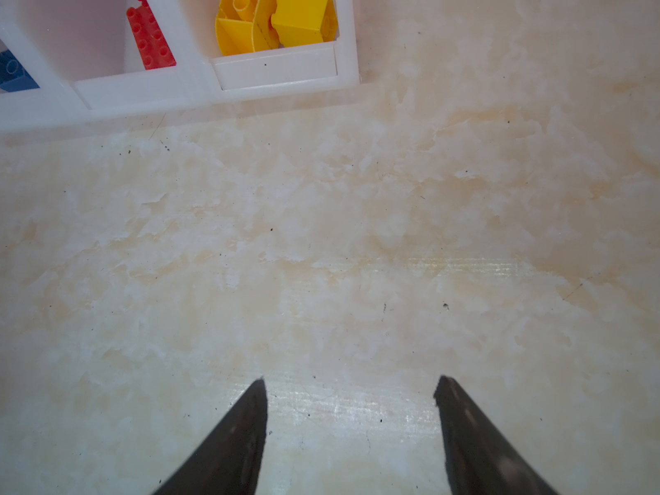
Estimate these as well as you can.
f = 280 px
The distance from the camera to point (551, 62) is 0.194m.
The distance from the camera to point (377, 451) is 0.210m.
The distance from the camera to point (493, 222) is 0.198m.
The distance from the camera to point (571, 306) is 0.184m.
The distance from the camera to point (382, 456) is 0.209m.
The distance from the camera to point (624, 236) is 0.178m.
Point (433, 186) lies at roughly 0.210m from the camera.
